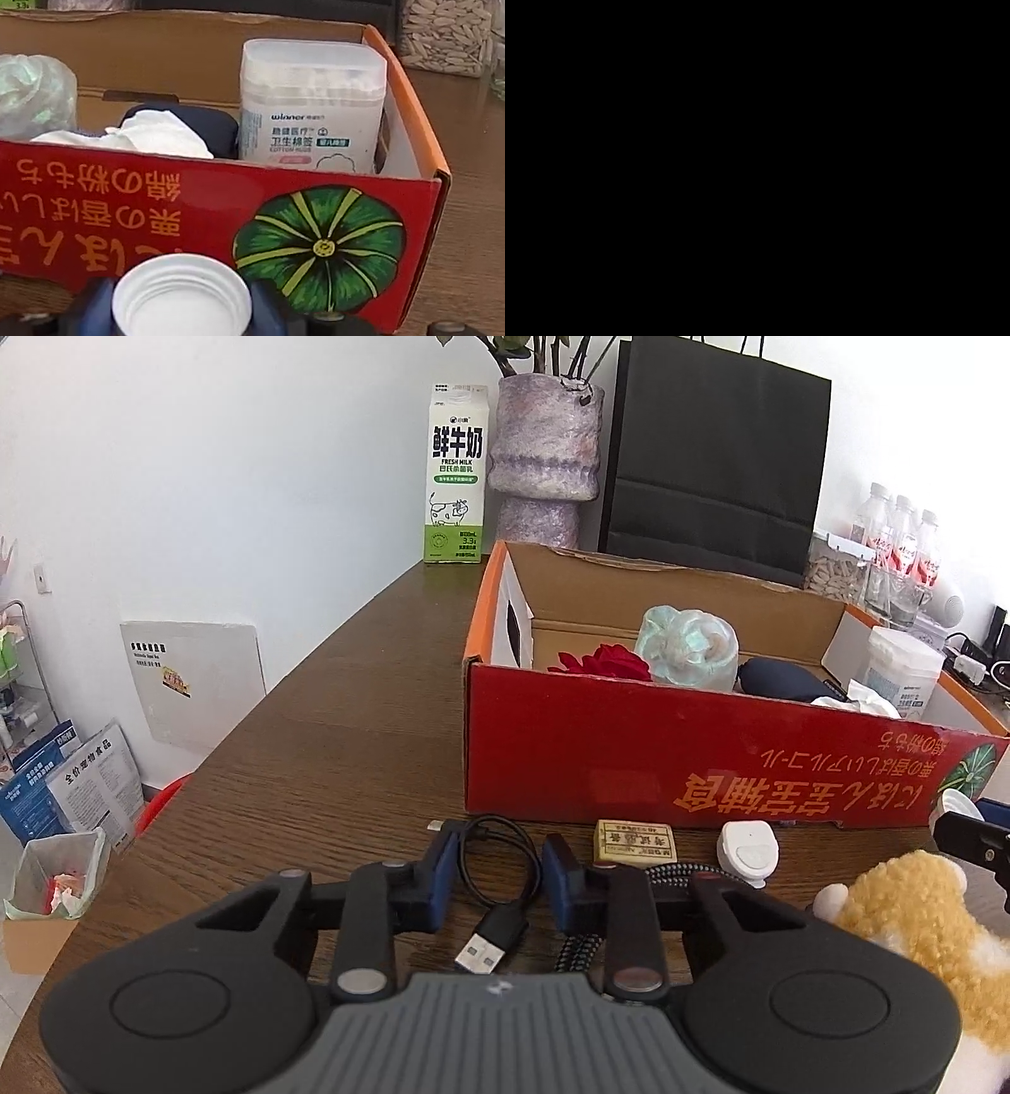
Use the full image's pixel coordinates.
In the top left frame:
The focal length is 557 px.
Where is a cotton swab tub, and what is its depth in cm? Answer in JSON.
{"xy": [310, 106], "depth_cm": 23.5}
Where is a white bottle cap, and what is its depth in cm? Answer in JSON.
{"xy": [183, 321], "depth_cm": 13.1}
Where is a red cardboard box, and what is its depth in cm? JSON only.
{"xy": [63, 217], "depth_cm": 19.8}
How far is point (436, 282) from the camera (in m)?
0.226
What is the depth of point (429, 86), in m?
0.473
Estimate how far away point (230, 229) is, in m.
0.186
